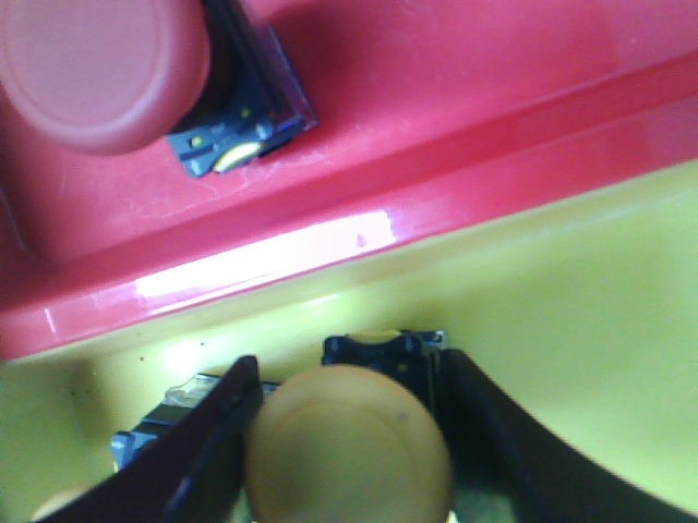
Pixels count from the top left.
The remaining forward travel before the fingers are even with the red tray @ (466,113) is 5.9 centimetres.
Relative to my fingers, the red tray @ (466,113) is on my right.
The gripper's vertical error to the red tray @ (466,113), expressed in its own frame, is 5.3 centimetres up.
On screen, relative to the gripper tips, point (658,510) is lower.
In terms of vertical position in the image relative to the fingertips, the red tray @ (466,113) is further up.
